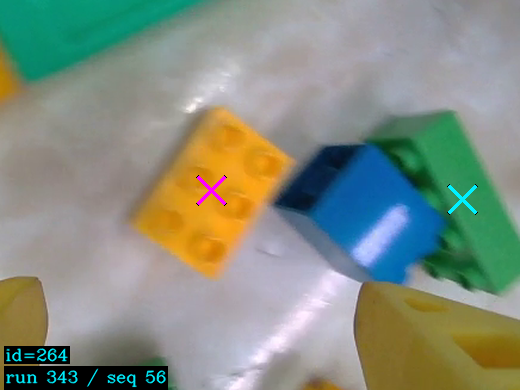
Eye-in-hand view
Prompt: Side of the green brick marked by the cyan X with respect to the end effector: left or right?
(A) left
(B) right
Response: (B)

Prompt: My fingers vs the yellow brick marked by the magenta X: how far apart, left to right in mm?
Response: Right 3 millimetres

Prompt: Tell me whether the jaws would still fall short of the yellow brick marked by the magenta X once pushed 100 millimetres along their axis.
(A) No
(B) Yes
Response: (A)

